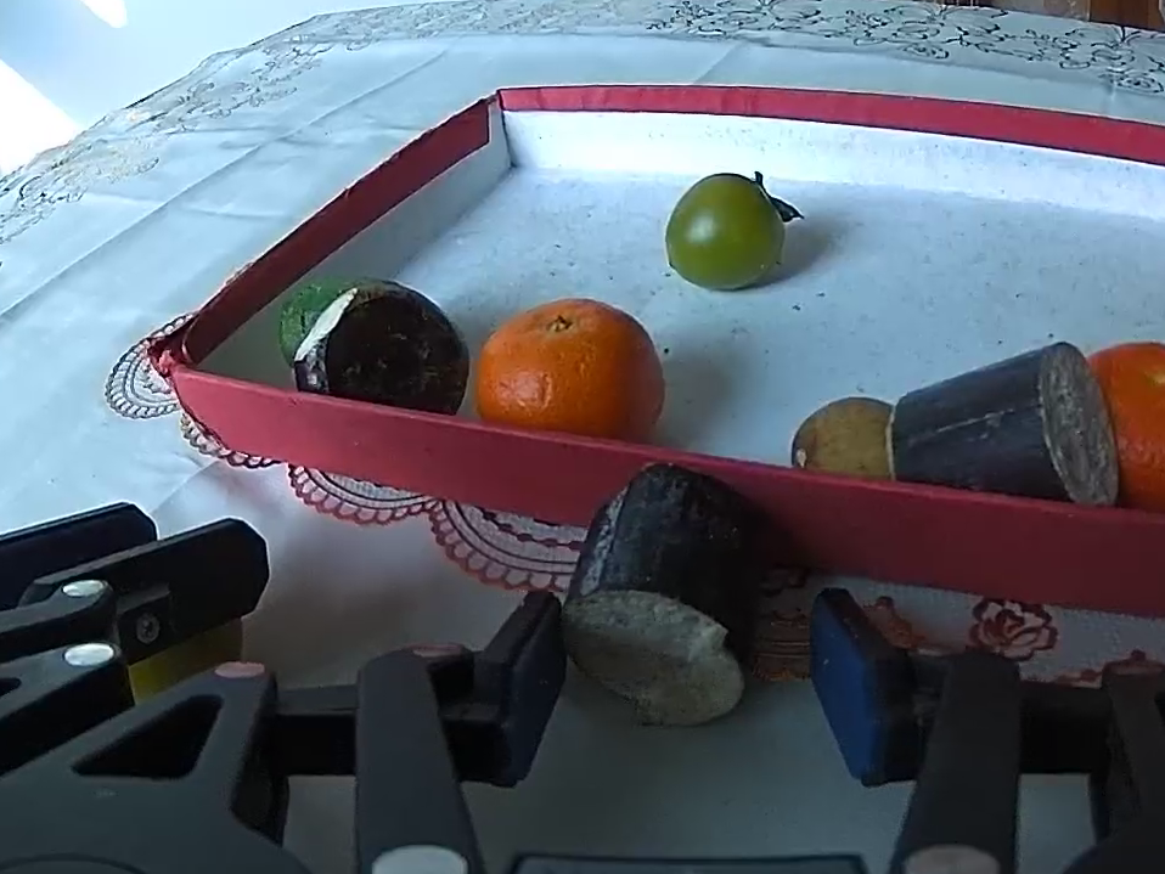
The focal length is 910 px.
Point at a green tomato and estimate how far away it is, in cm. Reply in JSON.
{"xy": [722, 231], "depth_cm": 25.8}
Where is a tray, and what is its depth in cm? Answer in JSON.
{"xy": [958, 236], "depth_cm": 28.7}
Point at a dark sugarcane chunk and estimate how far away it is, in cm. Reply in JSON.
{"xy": [1026, 428], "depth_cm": 14.8}
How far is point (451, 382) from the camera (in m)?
0.217
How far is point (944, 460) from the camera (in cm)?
15.9
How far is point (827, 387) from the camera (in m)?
0.232
